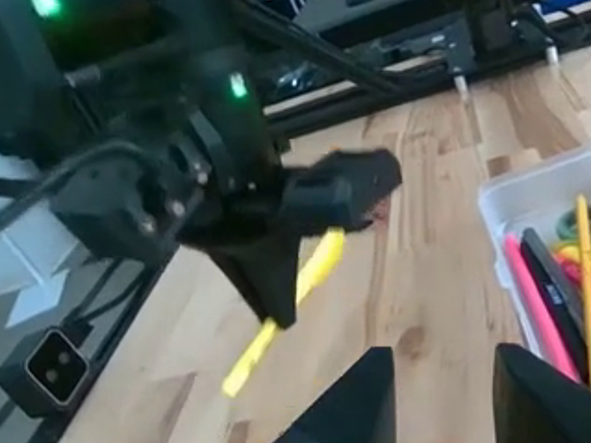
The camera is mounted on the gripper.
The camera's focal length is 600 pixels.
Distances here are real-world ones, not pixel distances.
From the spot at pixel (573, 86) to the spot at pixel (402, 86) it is 9 inches.
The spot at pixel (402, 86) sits 29 inches from the camera.
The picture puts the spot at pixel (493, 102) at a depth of 25 inches.
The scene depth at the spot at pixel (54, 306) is 125 inches.
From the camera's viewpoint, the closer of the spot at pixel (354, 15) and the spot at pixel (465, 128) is the spot at pixel (465, 128).
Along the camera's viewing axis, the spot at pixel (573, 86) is 23 inches out.
